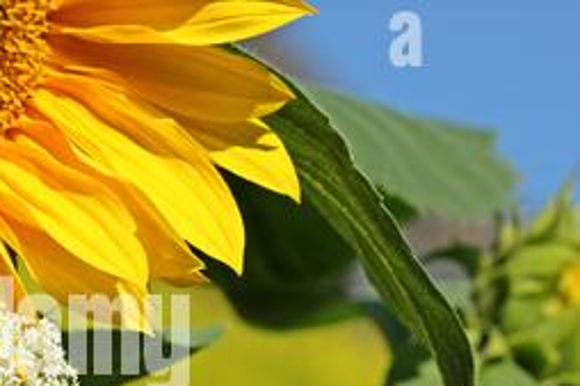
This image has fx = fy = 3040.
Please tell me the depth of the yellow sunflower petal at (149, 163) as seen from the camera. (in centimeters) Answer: 71.5
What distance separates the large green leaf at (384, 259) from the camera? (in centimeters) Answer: 68.9
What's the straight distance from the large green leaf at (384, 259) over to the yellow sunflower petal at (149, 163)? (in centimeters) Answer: 6.3
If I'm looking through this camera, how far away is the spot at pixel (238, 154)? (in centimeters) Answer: 70.6
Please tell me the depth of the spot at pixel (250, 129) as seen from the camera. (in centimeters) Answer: 70.5
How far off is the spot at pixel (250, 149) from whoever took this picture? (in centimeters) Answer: 70.6
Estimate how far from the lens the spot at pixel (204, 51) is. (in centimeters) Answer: 70.3
